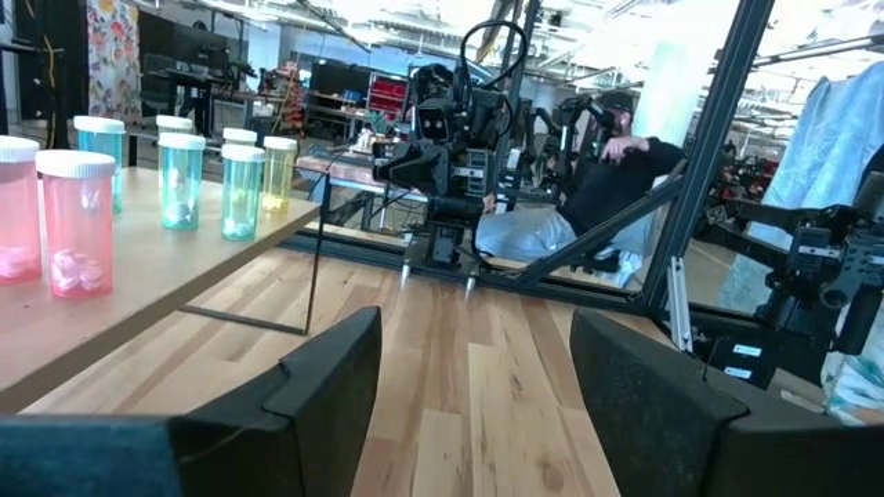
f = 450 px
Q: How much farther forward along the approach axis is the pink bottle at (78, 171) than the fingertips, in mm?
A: The approach-axis offset between the TCP and the pink bottle at (78, 171) is 83 mm.
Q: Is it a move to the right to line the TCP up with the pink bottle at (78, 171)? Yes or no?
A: no
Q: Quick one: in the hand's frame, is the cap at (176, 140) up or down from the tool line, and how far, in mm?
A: The gripper's vertical error to the cap at (176, 140), expressed in its own frame, is 25 mm up.
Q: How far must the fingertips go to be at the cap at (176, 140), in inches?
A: The cap at (176, 140) lies roughly 10.8 in from the fingertips.
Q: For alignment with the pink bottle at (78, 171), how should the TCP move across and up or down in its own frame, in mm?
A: The sideways and vertical offset from the gripper's axis to the pink bottle at (78, 171) is 159 mm left and 25 mm up.
